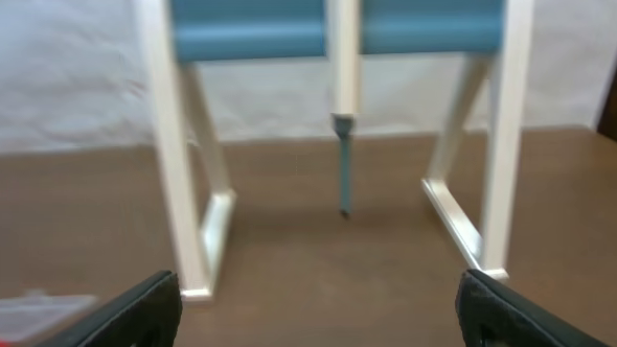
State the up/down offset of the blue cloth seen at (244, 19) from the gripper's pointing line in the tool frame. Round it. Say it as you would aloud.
Five centimetres up
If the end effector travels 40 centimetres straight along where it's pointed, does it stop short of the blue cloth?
No
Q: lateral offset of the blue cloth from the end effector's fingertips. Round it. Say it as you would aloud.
Six centimetres left
